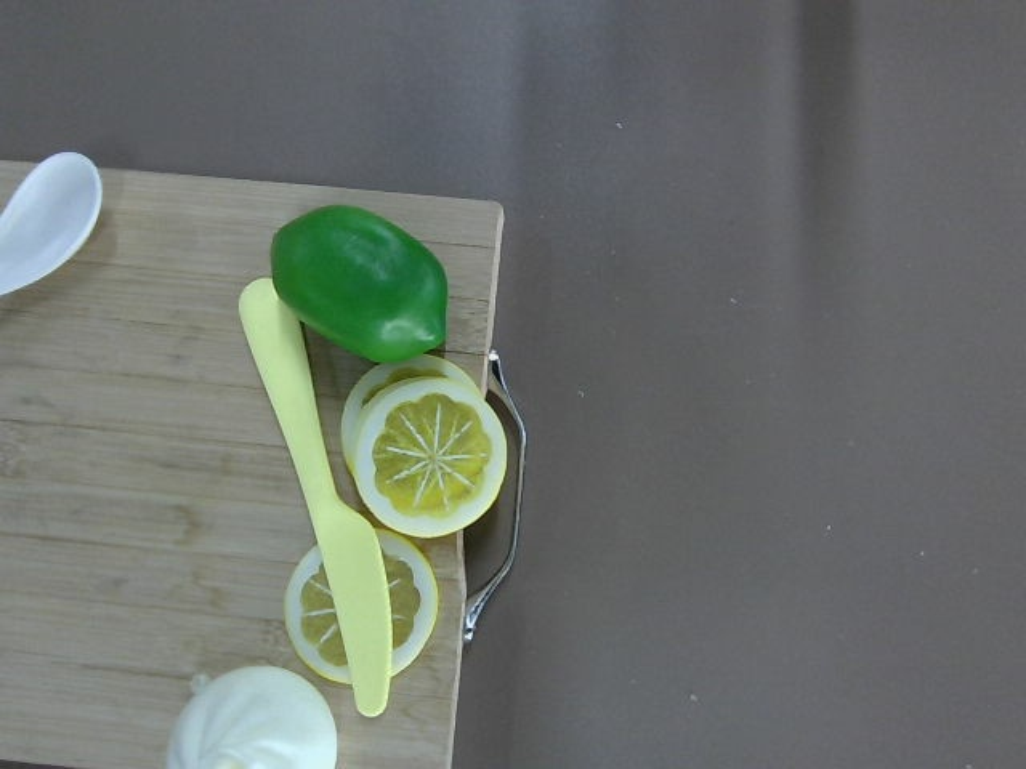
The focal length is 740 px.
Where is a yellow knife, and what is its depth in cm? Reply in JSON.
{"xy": [347, 540], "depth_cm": 28.4}
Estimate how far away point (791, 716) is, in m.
0.298
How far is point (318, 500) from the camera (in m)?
0.286
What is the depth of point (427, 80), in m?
0.331
